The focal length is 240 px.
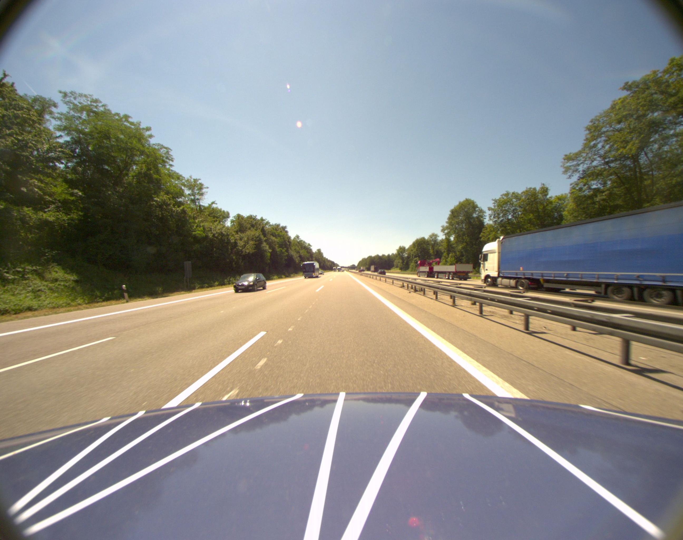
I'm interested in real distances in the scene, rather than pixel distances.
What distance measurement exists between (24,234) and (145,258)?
22.1ft

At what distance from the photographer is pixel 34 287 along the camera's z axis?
13.2 metres

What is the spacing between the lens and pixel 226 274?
116ft

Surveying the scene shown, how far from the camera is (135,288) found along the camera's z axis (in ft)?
61.2

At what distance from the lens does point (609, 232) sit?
11.1 meters

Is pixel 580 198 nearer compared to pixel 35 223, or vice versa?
pixel 35 223

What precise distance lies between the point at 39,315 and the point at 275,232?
58.0 m

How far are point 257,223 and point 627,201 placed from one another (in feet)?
218

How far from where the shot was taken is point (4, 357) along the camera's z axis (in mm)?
5273

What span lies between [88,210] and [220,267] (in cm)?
1623

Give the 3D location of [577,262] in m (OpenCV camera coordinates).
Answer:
(12.27, -0.51, 12.56)

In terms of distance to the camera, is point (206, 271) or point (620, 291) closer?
point (620, 291)

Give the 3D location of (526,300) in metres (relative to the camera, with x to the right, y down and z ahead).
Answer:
(5.24, 0.78, 6.85)

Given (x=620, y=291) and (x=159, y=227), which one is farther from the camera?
(x=159, y=227)

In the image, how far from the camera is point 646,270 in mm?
9729

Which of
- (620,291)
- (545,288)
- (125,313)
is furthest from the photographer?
(545,288)

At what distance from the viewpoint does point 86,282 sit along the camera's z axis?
16150 mm

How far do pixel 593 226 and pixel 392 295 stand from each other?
10369mm

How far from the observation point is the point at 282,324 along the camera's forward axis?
7457mm

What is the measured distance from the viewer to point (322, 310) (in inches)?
380

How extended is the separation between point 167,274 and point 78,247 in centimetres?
669

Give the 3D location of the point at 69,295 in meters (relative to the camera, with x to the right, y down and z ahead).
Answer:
(-15.24, 1.28, 13.36)

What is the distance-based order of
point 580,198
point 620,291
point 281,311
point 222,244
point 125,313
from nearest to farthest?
point 281,311 → point 125,313 → point 620,291 → point 222,244 → point 580,198
